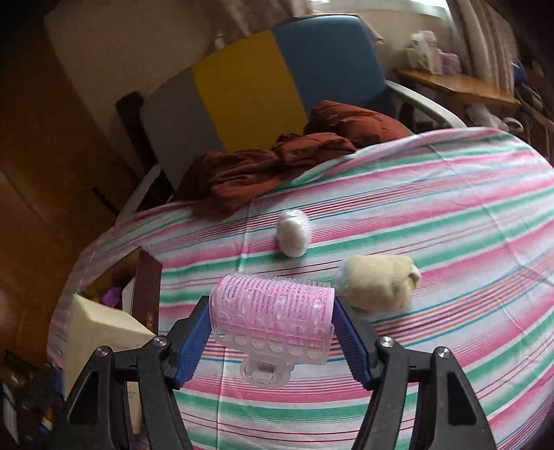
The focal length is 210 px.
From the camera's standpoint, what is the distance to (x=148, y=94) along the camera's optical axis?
874 mm

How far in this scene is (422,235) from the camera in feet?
0.678

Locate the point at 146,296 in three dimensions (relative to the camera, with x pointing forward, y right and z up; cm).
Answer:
(26.6, -18.4, -8.0)

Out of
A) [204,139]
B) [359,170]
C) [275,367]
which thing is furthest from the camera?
[204,139]

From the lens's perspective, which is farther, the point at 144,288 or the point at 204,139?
the point at 204,139

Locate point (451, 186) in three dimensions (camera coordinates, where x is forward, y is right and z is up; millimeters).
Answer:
(225, 267, 83)

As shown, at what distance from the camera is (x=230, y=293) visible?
11.6 centimetres

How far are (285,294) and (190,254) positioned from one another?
0.857 ft

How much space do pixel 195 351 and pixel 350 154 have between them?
14.07 inches

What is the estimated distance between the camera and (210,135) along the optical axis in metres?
0.829

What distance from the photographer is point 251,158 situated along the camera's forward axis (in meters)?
0.349

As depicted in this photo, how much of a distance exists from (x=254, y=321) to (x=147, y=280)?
255 millimetres

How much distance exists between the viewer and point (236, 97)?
710 mm

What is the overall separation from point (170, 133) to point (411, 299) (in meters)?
1.076

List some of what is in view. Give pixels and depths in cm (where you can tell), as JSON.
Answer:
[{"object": "beige rolled sock", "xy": [381, 284], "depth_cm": 15.8}, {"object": "pink hair roller", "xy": [272, 312], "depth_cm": 10.7}, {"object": "silver box", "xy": [100, 332]}, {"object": "white ball", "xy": [293, 233], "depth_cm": 24.0}]

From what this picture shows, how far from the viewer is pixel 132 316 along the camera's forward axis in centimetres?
21.8

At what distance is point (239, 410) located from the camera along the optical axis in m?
0.158

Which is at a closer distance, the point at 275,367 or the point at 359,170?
the point at 275,367
